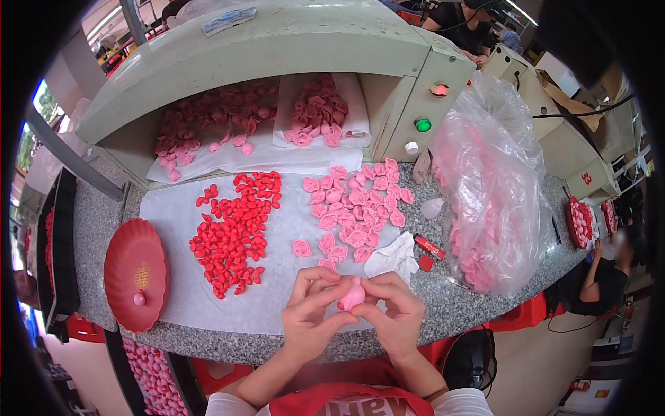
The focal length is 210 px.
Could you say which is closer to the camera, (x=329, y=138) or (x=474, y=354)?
(x=329, y=138)

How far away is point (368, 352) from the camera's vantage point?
32.9 cm

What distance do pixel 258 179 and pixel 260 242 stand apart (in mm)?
130

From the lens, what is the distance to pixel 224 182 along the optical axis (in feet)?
1.31

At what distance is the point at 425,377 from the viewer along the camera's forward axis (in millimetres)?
253

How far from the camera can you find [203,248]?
343mm

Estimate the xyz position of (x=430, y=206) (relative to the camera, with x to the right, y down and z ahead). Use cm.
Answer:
(18.3, -3.7, 38.2)

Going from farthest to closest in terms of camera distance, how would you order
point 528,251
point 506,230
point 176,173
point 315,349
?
point 176,173
point 506,230
point 528,251
point 315,349

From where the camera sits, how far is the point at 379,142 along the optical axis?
37.0 cm

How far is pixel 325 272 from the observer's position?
0.24m

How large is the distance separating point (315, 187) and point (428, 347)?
62.3cm

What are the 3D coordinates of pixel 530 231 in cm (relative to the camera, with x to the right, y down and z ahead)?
(36.7, 1.3, 27.2)

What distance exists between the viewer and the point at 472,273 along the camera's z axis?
372 millimetres

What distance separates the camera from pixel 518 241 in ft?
0.93

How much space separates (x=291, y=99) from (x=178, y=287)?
487mm

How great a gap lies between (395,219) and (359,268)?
115 mm

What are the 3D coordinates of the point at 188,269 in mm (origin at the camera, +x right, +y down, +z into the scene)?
(-287, 86, 338)

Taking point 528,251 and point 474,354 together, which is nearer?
point 528,251

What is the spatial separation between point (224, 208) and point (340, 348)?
0.34m

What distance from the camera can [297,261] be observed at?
368 mm

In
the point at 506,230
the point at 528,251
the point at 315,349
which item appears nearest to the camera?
the point at 315,349

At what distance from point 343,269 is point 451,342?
1.618ft

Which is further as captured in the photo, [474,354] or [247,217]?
[474,354]
